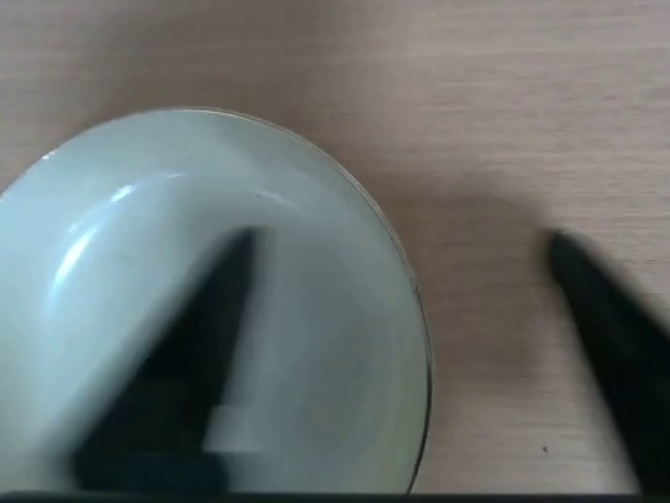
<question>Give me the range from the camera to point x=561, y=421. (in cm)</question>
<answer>11.0</answer>
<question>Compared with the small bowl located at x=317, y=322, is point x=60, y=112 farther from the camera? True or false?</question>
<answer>true</answer>
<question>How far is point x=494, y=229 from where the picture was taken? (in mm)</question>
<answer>122</answer>
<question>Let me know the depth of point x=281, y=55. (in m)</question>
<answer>0.149</answer>
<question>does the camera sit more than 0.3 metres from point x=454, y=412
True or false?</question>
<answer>false</answer>
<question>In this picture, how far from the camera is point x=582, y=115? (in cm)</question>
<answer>12.2</answer>
